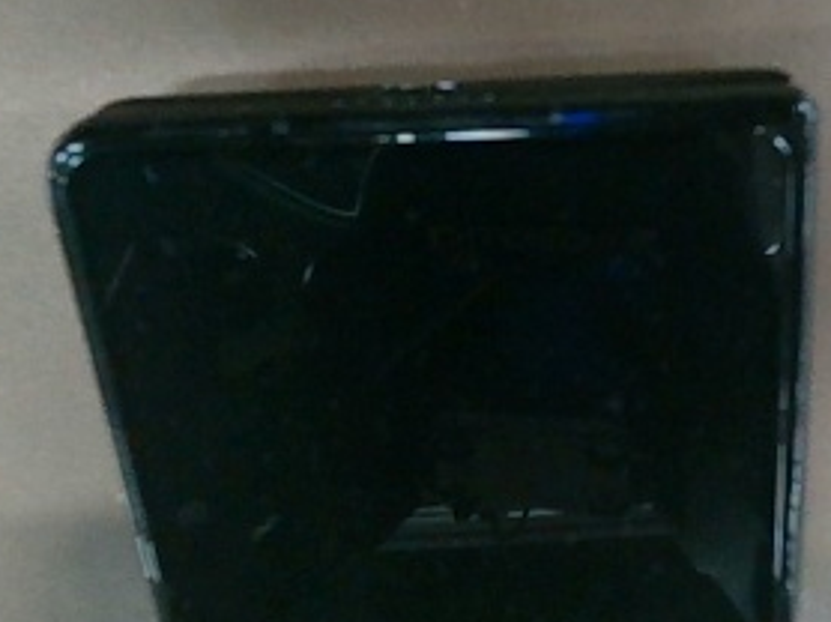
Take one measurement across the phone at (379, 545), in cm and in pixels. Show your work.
Physical size ≈ 6.7 cm
Edge pixels: (141, 545), (793, 545)
Size in the image = 793 - 141 = 652 px
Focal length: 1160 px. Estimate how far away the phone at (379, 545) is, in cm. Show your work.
Depth = focal length × physical size / size in the image = 1160 × 6.7 / 652 = 11.9 cm
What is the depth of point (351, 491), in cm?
11.5
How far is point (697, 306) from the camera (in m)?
0.11
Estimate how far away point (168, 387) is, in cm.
11.1
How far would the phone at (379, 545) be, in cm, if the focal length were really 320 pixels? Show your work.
Depth = focal length × physical size / size in the image = 320 × 6.7 / 652 = 3.3 cm
